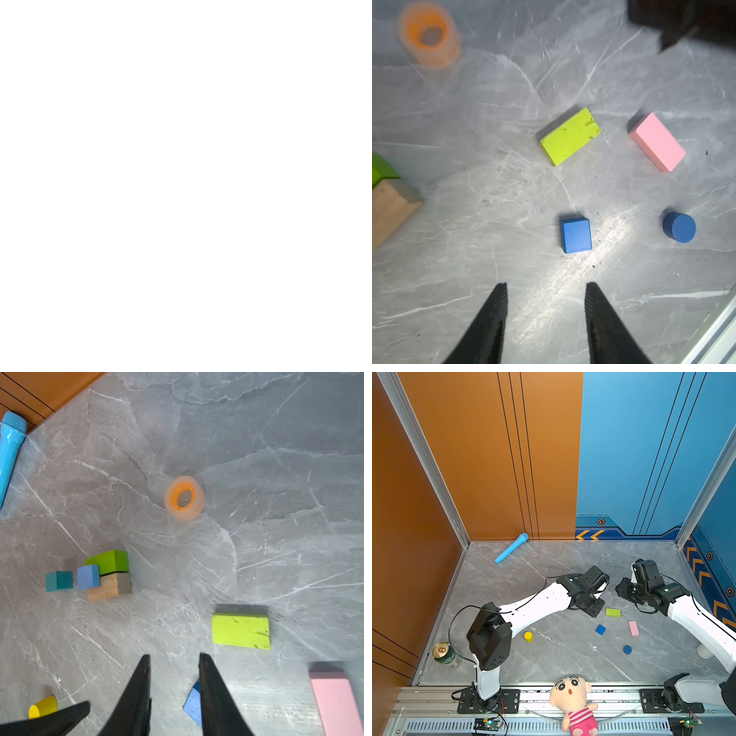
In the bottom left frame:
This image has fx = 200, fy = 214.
What about the tan brick at (107, 587), within 360 mm of the jaw tips?

Yes

How much does the wrist need to advance for the fingertips to be even with the started tower at (111, 568), in mm?

Approx. 188 mm

Which way, and how far, should the hand shift sideways to be centered on the light blue cube at (88, 577), in mm?

Left: 120 mm

Left or right: which way must the jaws travel to line up with the teal cube at (59, 580)?

Left

hmm, the started tower at (111, 568)... left of my hand or right?

Left

Robot, how far forward along the gripper's axis is the light blue cube at (88, 577) from your fingertips, in mm?

Approx. 181 mm

Along the gripper's pointing direction, how far is the fingertip plane from the teal cube at (59, 580), in mm?

Approx. 227 mm

